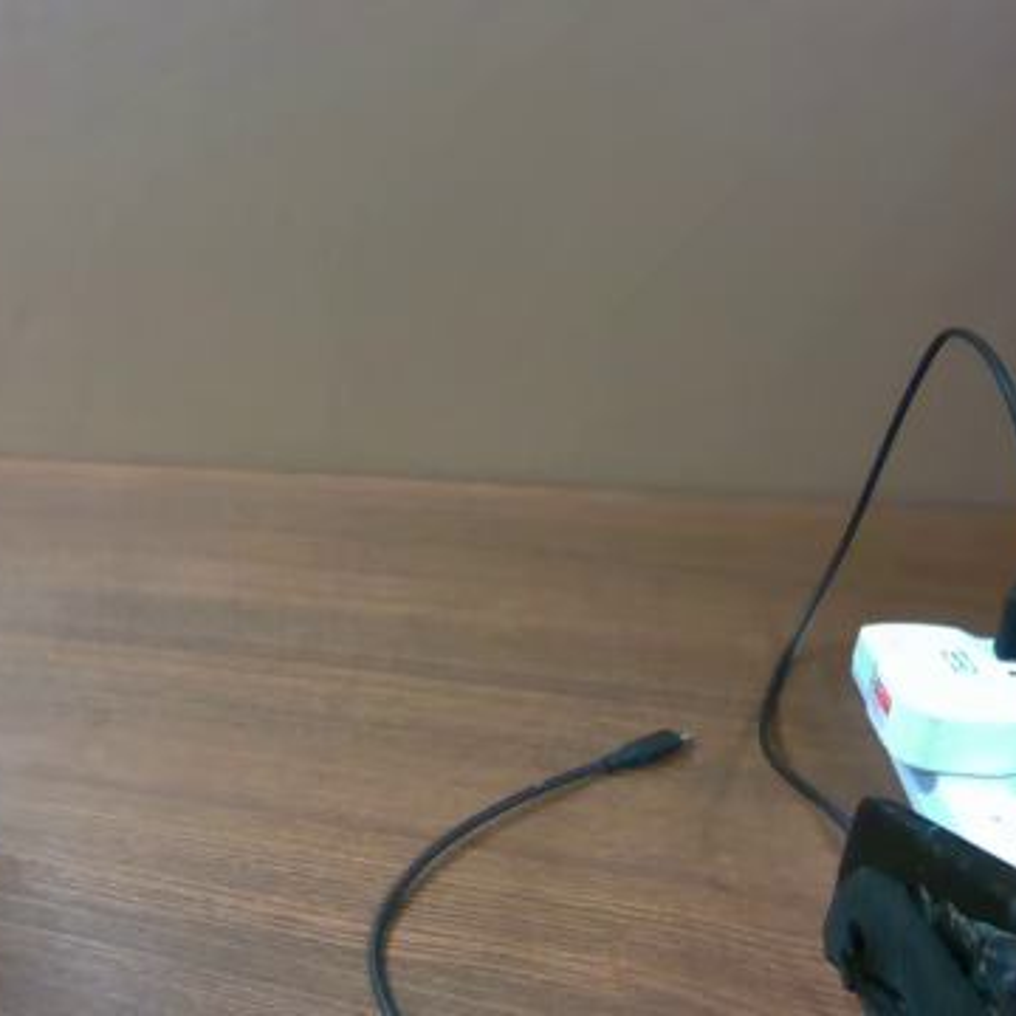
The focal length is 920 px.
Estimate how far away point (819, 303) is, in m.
0.546
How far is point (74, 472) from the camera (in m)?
0.696
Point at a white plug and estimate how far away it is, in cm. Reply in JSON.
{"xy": [977, 715], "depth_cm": 31.2}
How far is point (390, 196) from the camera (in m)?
0.577
